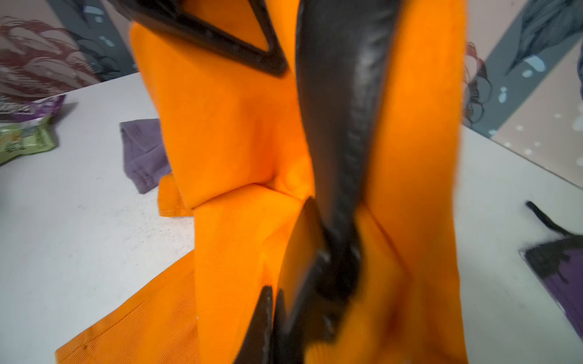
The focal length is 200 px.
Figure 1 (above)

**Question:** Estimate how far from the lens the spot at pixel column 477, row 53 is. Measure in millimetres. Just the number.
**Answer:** 369

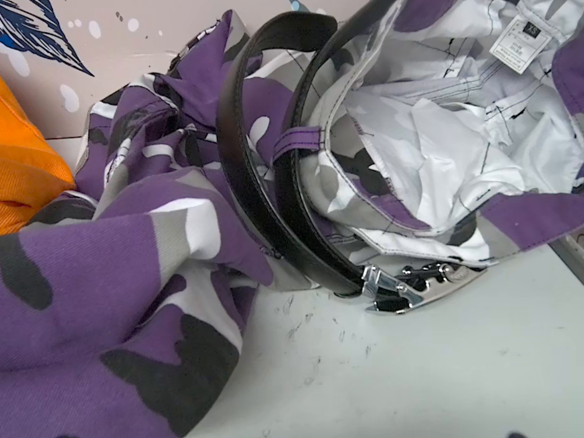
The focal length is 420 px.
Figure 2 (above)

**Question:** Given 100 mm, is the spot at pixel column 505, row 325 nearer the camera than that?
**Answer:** no

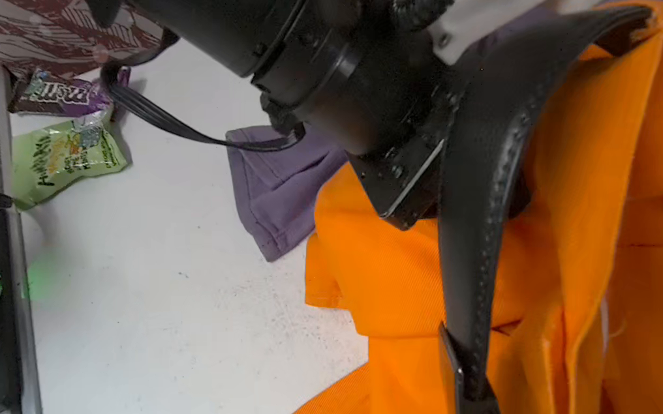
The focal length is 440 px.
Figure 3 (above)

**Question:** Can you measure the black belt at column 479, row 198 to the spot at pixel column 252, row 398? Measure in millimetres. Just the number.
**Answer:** 248

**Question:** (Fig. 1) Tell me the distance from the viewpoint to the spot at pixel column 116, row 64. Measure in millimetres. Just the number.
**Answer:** 493

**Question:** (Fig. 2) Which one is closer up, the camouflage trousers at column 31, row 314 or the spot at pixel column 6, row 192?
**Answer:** camouflage trousers at column 31, row 314

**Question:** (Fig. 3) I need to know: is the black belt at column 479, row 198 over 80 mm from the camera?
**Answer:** yes

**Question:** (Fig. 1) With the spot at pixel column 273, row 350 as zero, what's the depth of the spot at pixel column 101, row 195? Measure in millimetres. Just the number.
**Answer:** 215

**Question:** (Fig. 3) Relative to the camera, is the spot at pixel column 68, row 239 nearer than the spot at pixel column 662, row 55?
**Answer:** no

